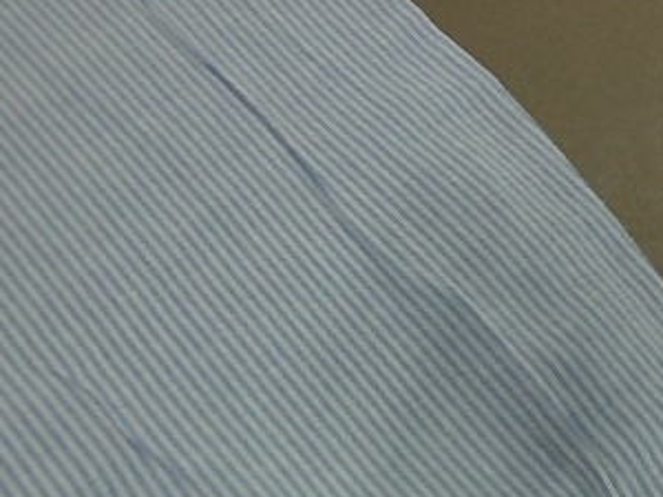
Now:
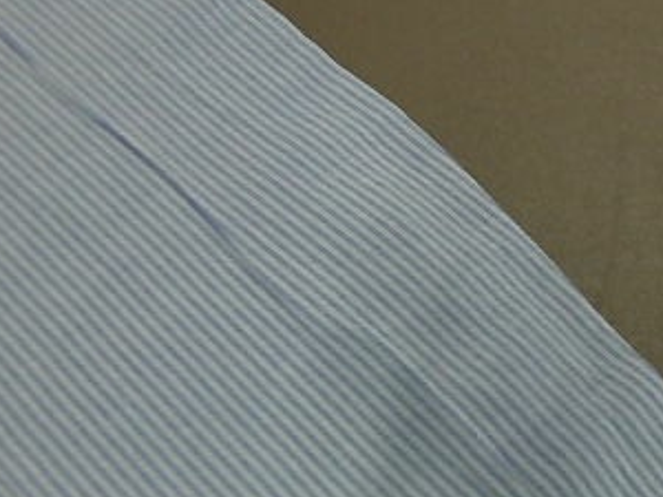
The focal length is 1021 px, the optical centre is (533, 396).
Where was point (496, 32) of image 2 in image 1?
[591, 11]
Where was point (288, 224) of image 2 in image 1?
[382, 179]
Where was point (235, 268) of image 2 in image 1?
[329, 217]
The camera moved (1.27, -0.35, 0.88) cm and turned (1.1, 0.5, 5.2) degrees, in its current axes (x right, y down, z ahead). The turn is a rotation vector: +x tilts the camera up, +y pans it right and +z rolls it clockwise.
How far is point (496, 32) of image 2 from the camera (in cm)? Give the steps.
Match in image 1: (591, 11)
Lens distortion: small
Without the rotation = (591, 11) rotated by (-1.1, -0.5, -5.2) degrees = (548, 30)
Shift in x = 548 - 496 = 52 px
Pixels from centre = 548 - 533 = 15 px
Depth = (focal length * move right - pixels from centre * move ahead) / shift = (1021 * 1.27 - 15 * 0.88) / 52 = (1296.67 - 13.2) / 52 = 1283.47 / 52 = 24.7 cm
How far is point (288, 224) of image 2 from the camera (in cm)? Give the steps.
Match in image 1: (382, 179)
Lens distortion: small
Without the rotation = (382, 179) rotated by (-1.1, -0.5, -5.2) degrees = (355, 214)
Shift in x = 355 - 288 = 67 px
Pixels from centre = 355 - 533 = -178 px
Depth = (focal length * move right - pixels from centre * move ahead) / shift = (1021 * 1.27 - (-178) * 0.88) / 67 = (1296.67 - (-156.64)) / 67 = 1453.31 / 67 = 21.7 cm
